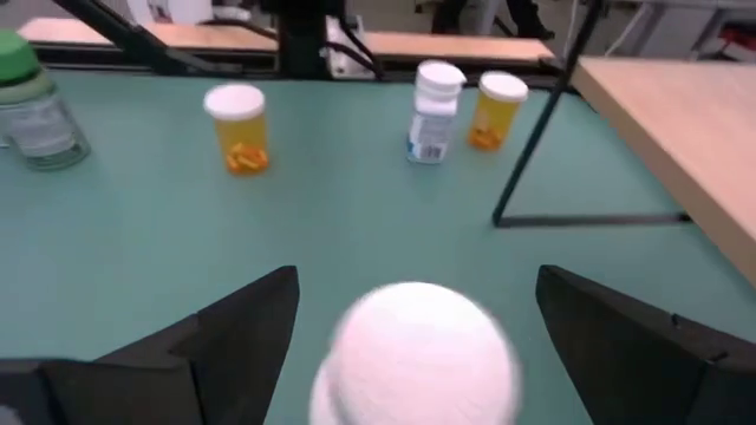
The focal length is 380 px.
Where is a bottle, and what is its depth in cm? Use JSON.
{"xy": [440, 82], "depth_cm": 32.0}
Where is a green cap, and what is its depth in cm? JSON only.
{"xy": [19, 64], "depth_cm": 26.9}
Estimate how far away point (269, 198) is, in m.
0.319
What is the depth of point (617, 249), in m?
0.320
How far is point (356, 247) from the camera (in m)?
0.294
